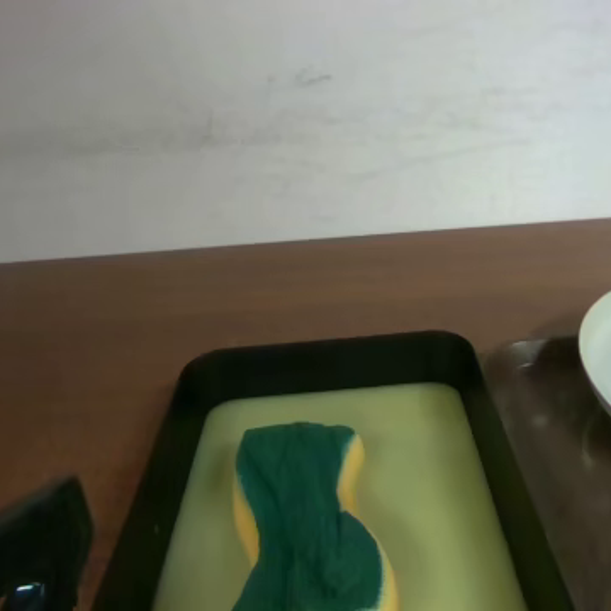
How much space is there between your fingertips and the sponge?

Distance is 16.1 centimeters.

